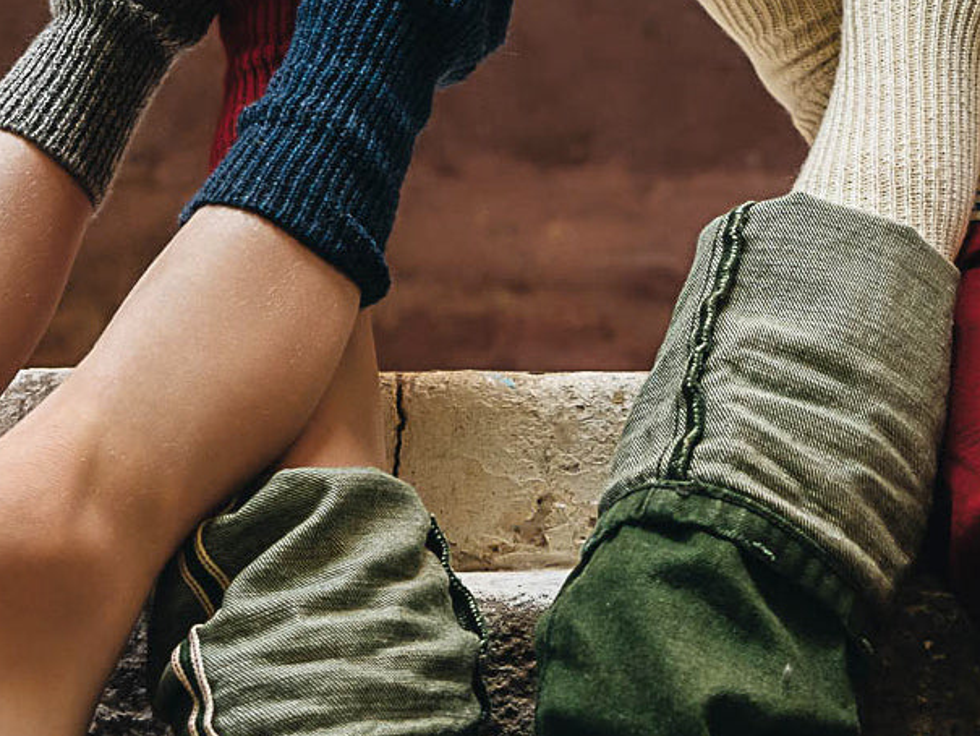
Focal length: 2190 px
### Is the rolled pant cuff seen at (801, 396) small enough across to fit a 200 mm opening? Write 1 for yes and 0 for no.
1

### What is the depth value of the rolled pant cuff seen at (801, 396)? A rough figure will do. Tell me briefly.
Close to 732 mm.

